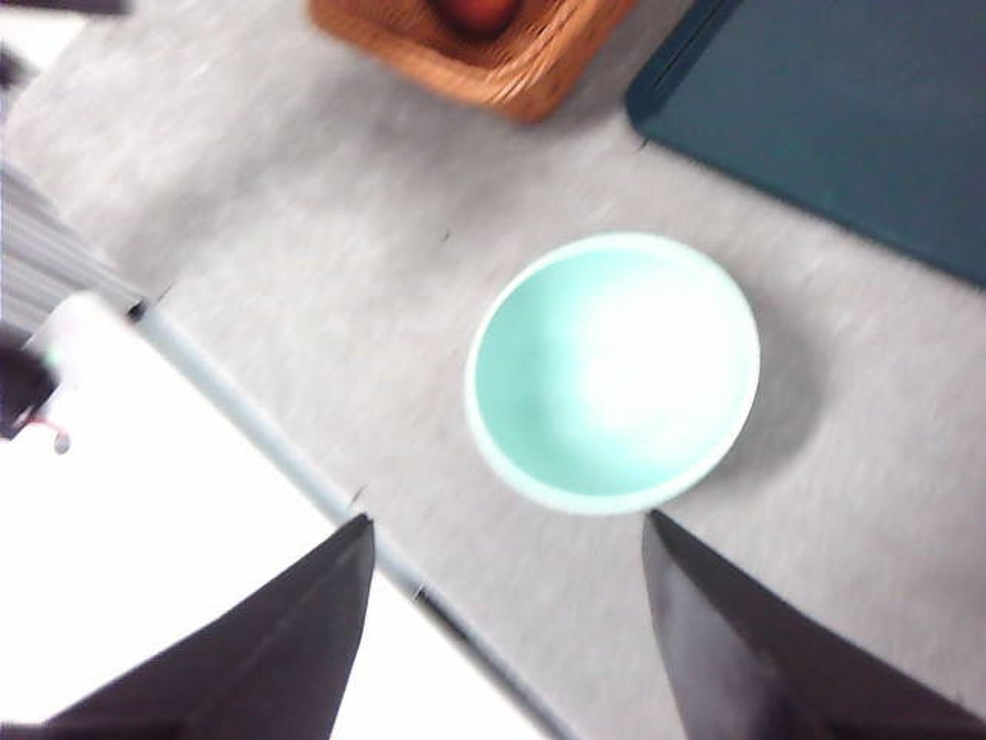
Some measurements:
Q: Answer right or left: which side of the teal bowl near (613, 366) is the gripper on in the image?
A: left
Q: Going from the teal bowl near (613, 366) to the basket near (521, 73), what are the camera-frame left/right, up/down and forward/back distances?
A: left by 4.5cm, then up by 14.6cm, then forward by 0.7cm
